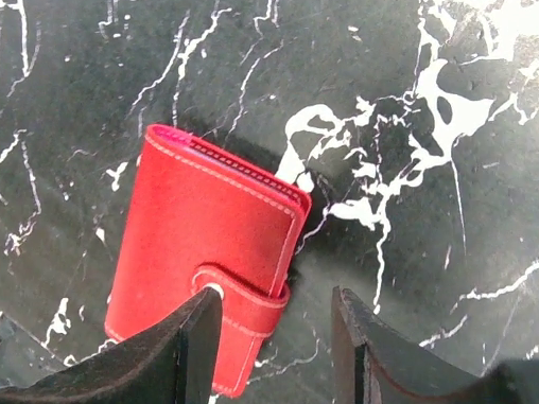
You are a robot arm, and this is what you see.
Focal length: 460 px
**Question:** Say the depth of the card holder seen at (215, 214).
(A) 7 inches (B) 4 inches
**Answer:** A

**Question:** How far apart sideways are the gripper tips and the card holder seen at (215, 214), and in what direction?
(A) left 1 inch (B) right 1 inch
**Answer:** A

